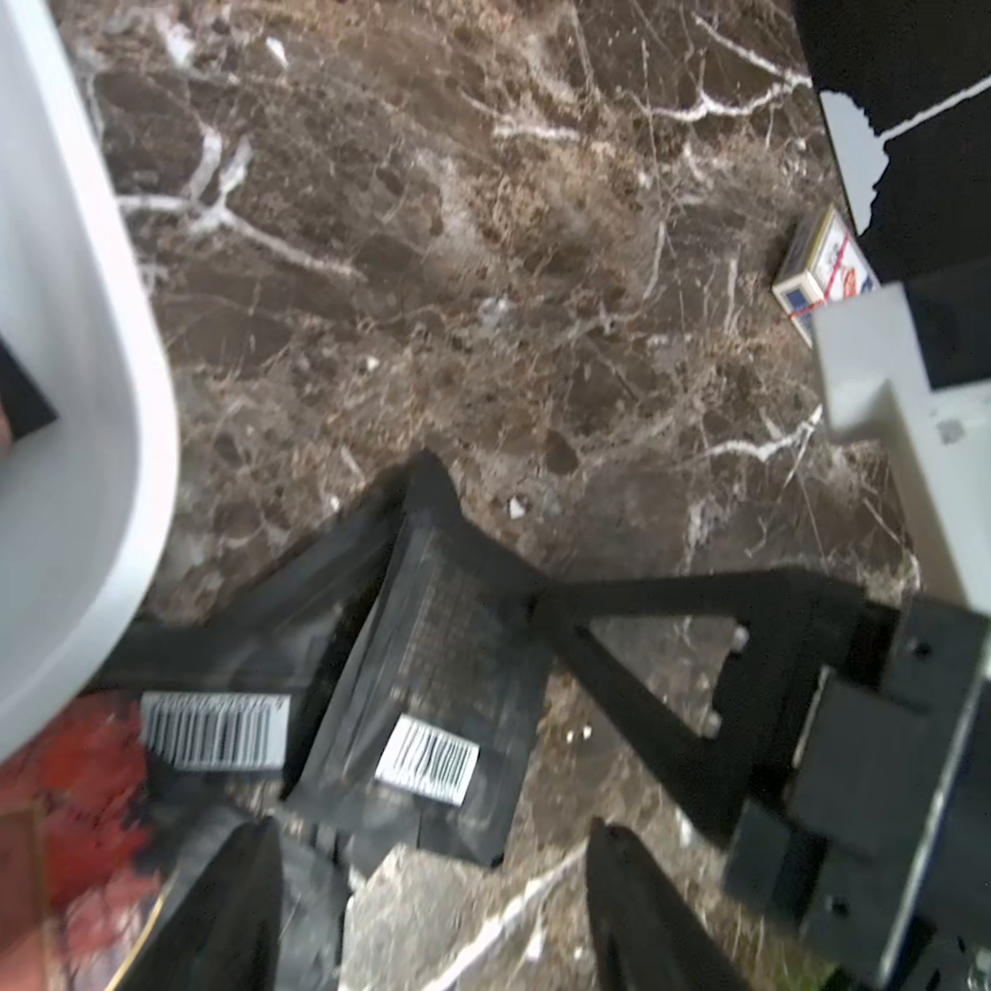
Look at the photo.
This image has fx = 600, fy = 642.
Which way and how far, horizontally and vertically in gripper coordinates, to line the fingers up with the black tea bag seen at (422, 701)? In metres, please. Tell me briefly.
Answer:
The gripper should go 0.008 metres left and 0.036 metres down.
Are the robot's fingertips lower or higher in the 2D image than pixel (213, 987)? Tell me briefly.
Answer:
In the 2D image, the robot's fingertips appear higher than pixel (213, 987).
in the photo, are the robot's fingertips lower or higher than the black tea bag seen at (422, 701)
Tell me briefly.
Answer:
In the photo, the robot's fingertips appear lower than the black tea bag seen at (422, 701).
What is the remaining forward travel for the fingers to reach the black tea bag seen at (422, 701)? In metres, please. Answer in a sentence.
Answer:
The black tea bag seen at (422, 701) lies ahead of the gripper tips, along the gripper axis, by 0.070 metres.
